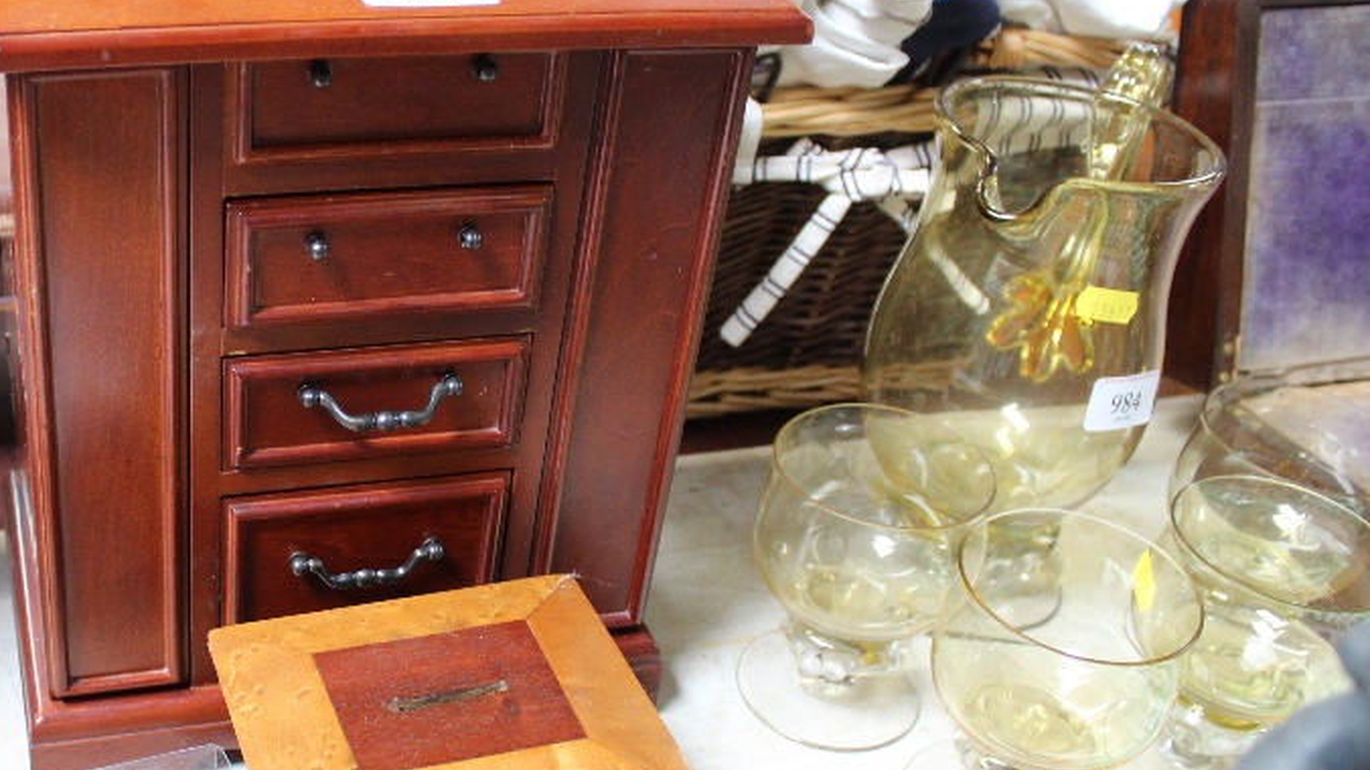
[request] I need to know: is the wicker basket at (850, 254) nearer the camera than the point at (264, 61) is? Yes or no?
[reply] No.
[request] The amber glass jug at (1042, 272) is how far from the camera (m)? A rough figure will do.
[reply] 0.90
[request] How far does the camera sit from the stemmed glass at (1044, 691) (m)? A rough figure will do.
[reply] 0.81
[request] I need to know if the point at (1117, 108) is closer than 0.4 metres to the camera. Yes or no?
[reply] No.
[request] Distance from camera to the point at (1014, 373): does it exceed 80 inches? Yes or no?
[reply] No.
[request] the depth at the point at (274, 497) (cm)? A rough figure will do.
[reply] 81
